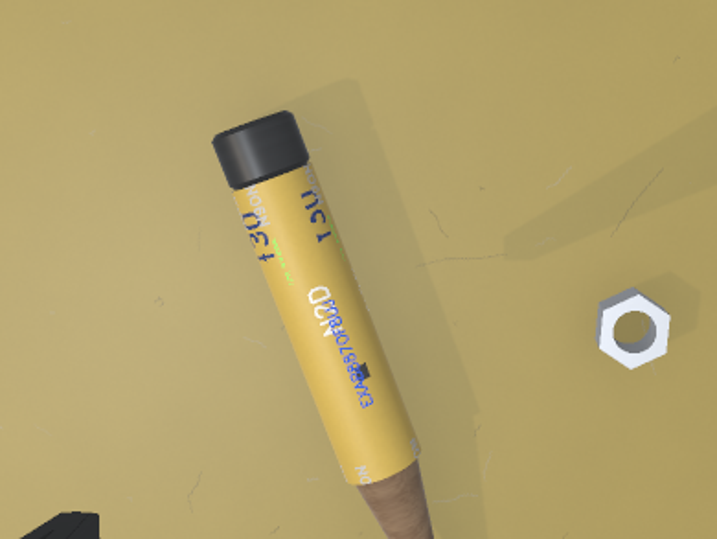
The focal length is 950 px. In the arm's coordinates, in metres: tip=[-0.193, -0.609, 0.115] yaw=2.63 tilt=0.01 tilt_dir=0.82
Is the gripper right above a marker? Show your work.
Marker: pixel (326, 319)
Spot straight below the gripper: (462, 386)
Offset right in the picture: about -0.025 m
Offset up in the picture: about 0.018 m
Picture right, in the arm's axes = (cos(yaw), sin(yaw)) = (cos(2.63), sin(2.63)) = (-0.872, 0.490)
Picture up, in the arm's axes = (-sin(yaw), cos(yaw)) = (-0.490, -0.872)
Move = offset right * picture right + offset up * picture up = -0.025 * (-0.872, 0.490) + 0.018 * (-0.490, -0.872) = (0.013, -0.028) m
Goal = tip + move = (-0.193, -0.609) + (0.013, -0.028) = (-0.180, -0.637) m
Distance to move = sqrt(0.013^2 + (-0.028)^2) = 0.031 m
Lined up (within 0.02 m)? 0.031 >= 0.02, so no
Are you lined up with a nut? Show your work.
Nut: pixel (638, 348)
Spot straight below the gripper: (462, 386)
Offset right in the picture: about 0.034 m
Offset up in the picture: about 0.010 m
Picture right, in the arm's axes = (cos(yaw), sin(yaw)) = (cos(2.63), sin(2.63)) = (-0.872, 0.490)
Picture up, in the arm's axes = (-sin(yaw), cos(yaw)) = (-0.490, -0.872)
Move = offset right * picture right + offset up * picture up = 0.034 * (-0.872, 0.490) + 0.010 * (-0.490, -0.872) = (-0.035, 0.008) m
Goal = tip + move = (-0.193, -0.609) + (-0.035, 0.008) = (-0.228, -0.601) m
Distance to move = sqrt((-0.035)^2 + 0.008^2) = 0.036 m
Lined up (within 0.02 m)? 0.036 >= 0.02, so no
